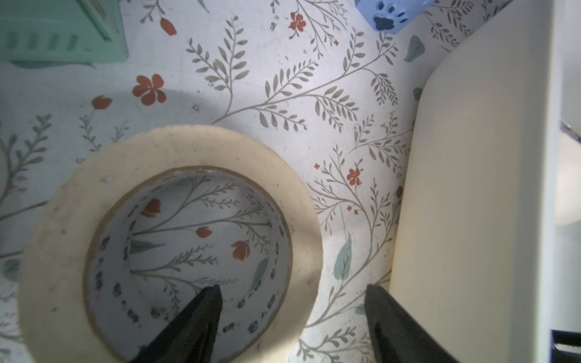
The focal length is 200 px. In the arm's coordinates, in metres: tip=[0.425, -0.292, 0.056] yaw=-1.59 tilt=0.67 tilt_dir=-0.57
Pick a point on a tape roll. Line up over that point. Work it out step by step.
Tape roll: pixel (188, 150)
Where the gripper would land: (288, 293)
Gap right in the image ≈ -0.045 m
Gap up in the image ≈ 0.061 m
Image right, in the arm's axes = (cos(yaw), sin(yaw)) = (cos(-1.59), sin(-1.59)) = (-0.019, -1.000)
Image up, in the arm's axes = (-sin(yaw), cos(yaw)) = (1.000, -0.019)
Move = gap right * image right + gap up * image up = -0.045 * (-0.019, -1.000) + 0.061 * (1.000, -0.019) = (0.062, 0.044) m
Goal = tip + move = (0.425, -0.292) + (0.062, 0.044) = (0.487, -0.248) m
Distance to move = sqrt(0.062^2 + 0.044^2) = 0.076 m
Lined up already (within 0.02 m)? 0.076 >= 0.02, so no
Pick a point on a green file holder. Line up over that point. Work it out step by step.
Green file holder: pixel (60, 34)
Where the gripper would land: (288, 293)
Gap right in the image ≈ -0.095 m
Gap up in the image ≈ 0.106 m
Image right, in the arm's axes = (cos(yaw), sin(yaw)) = (cos(-1.59), sin(-1.59)) = (-0.019, -1.000)
Image up, in the arm's axes = (-sin(yaw), cos(yaw)) = (1.000, -0.019)
Move = gap right * image right + gap up * image up = -0.095 * (-0.019, -1.000) + 0.106 * (1.000, -0.019) = (0.108, 0.093) m
Goal = tip + move = (0.425, -0.292) + (0.108, 0.093) = (0.533, -0.199) m
Distance to move = sqrt(0.108^2 + 0.093^2) = 0.143 m
Lined up already (within 0.02 m)? 0.143 >= 0.02, so no
